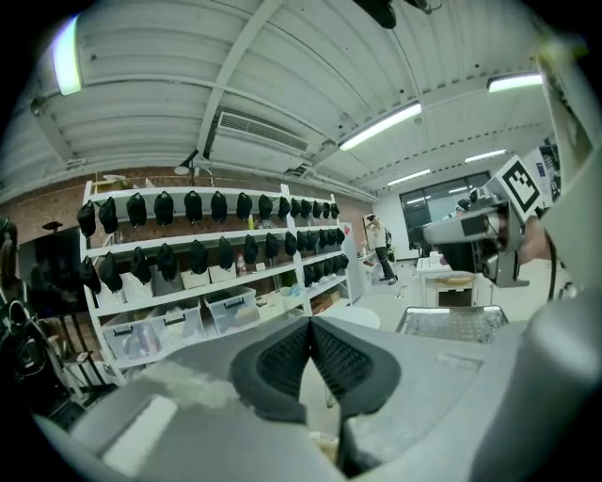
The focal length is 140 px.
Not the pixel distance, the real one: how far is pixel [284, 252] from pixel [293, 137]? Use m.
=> 1.699
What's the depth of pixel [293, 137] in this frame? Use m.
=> 1.646
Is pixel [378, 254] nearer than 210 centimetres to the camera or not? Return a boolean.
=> False
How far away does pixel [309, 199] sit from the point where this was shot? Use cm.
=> 194.9
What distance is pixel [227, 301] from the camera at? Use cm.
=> 103.6
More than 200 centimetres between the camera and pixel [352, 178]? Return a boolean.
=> True
